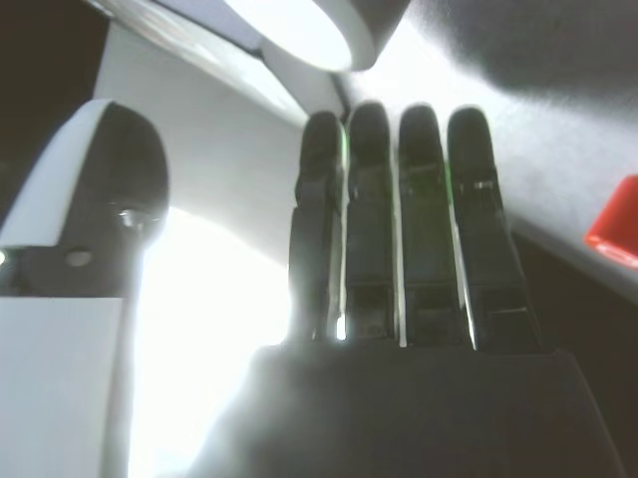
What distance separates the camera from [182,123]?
44.1 centimetres

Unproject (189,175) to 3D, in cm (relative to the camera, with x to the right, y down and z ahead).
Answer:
(-21.4, -9.5, 44.4)

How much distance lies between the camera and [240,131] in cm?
44.4

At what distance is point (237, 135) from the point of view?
445 mm

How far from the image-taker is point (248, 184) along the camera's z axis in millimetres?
452

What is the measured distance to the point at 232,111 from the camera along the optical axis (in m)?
0.442

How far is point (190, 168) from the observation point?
1.457ft

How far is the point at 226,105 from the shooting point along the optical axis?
44.1cm

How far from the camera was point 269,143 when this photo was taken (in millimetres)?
450

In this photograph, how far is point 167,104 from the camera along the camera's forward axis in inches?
17.40
